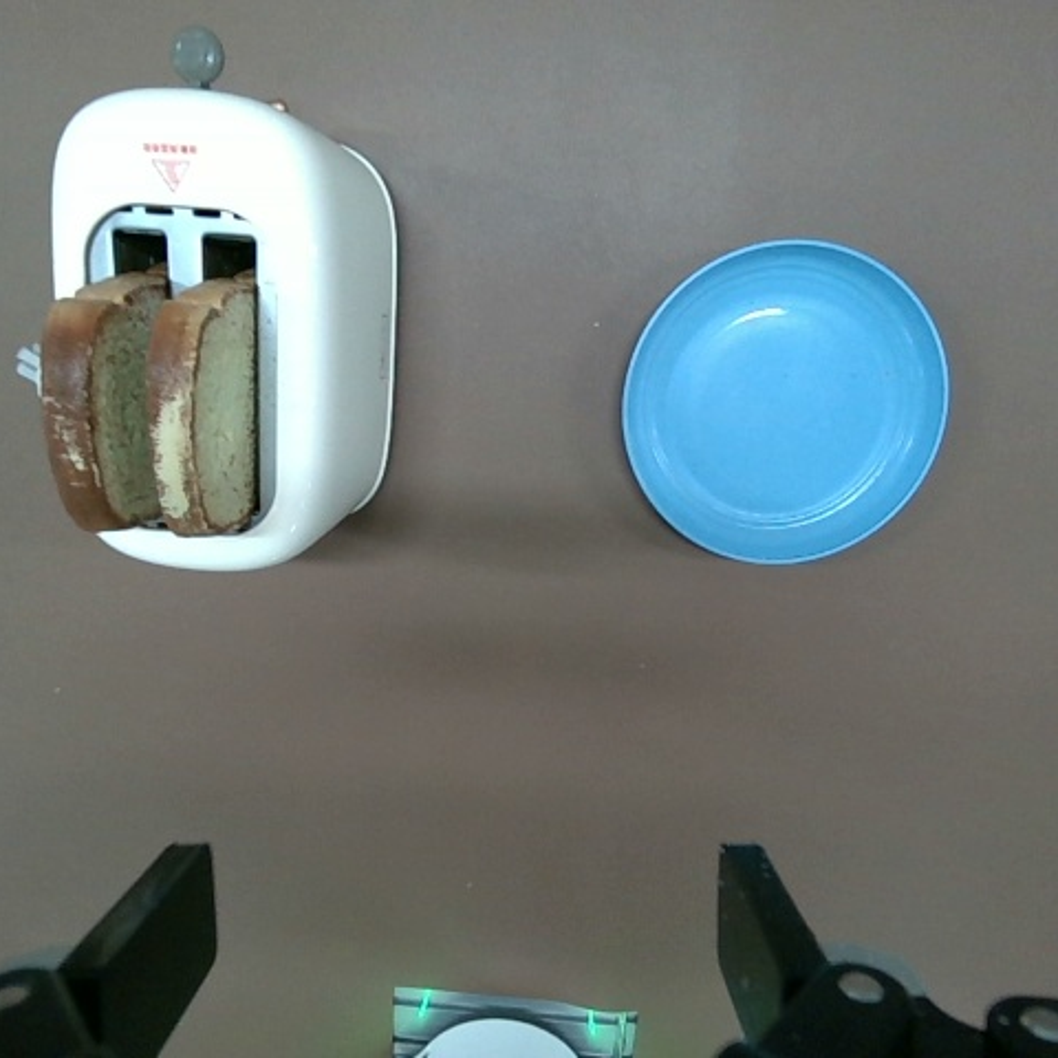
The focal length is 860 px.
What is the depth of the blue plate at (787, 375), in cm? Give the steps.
True size ≈ 19.7 cm
Edges: (624, 402), (946, 402)
Size in the image = 946 - 624 = 322 px
Distance = focal length · true size / size in the image = 860 · 19.7 / 322 = 52.6 cm
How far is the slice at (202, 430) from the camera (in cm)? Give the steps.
True size ≈ 10.3 cm
Edges: (200, 286), (204, 535)
Size in the image = √((204 - 200)² + (535 - 286)²) = 249 px
Distance = focal length · true size / size in the image = 860 · 10.3 / 249 = 35.6 cm
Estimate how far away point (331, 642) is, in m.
0.606
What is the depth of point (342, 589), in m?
0.595
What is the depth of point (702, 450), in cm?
54.9
